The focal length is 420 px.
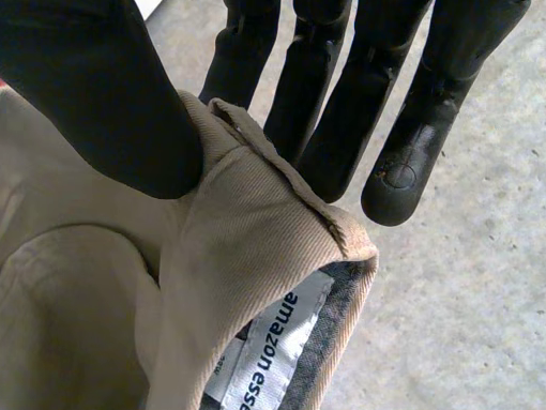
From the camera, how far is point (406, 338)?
0.671 meters

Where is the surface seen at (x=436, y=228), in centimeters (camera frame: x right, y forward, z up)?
(25.6, 67.0, -3.7)

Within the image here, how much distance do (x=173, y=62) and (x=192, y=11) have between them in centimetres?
11.5

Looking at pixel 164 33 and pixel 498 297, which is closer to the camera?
pixel 498 297

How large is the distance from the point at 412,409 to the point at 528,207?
35.4cm

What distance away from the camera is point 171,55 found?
909 mm

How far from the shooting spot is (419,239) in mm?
677

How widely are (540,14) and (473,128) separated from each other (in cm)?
19.0

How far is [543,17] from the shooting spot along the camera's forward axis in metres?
0.640

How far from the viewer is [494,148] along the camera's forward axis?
0.649 m

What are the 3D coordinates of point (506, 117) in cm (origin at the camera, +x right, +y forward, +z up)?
(35.3, 64.6, 13.2)

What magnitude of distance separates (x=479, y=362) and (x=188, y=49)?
0.788m

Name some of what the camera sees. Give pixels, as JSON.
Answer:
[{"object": "waistband", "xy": [241, 227]}]

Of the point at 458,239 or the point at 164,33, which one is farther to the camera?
the point at 164,33

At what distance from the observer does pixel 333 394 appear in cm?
70.6

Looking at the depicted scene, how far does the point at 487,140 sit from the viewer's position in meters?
0.654

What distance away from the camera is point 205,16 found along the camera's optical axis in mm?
883

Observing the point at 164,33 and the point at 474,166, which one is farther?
the point at 164,33
